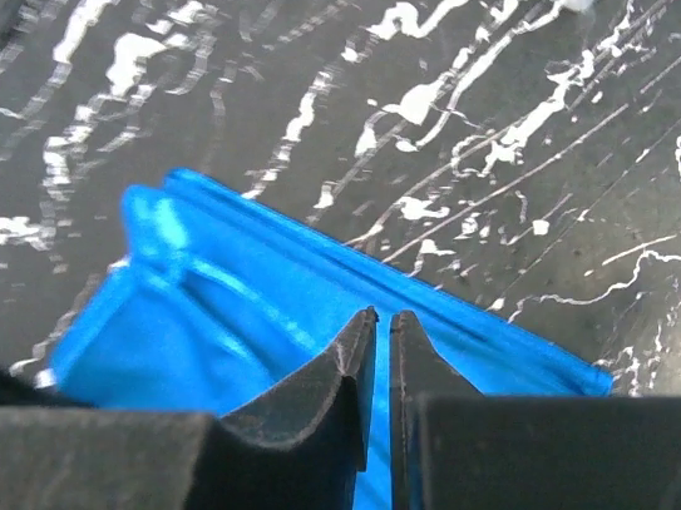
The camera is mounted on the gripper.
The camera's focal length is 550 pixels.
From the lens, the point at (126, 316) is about 12.1 inches away.
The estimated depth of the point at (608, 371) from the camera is 7.8 inches.
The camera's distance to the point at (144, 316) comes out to 11.9 inches.
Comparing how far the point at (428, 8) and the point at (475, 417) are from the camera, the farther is the point at (428, 8).
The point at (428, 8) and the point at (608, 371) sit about 7.0 inches from each other.
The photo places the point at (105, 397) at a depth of 11.9 inches.
